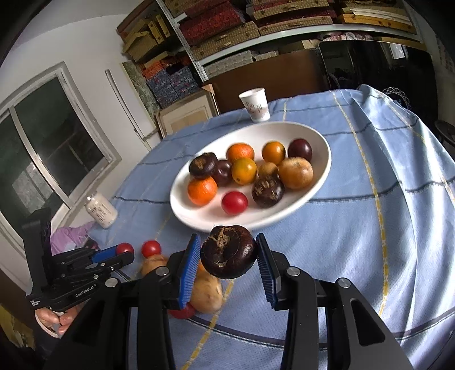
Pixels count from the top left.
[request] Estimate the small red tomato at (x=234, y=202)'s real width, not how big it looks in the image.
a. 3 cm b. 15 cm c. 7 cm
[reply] a
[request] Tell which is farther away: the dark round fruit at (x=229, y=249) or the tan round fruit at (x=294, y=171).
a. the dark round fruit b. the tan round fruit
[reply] b
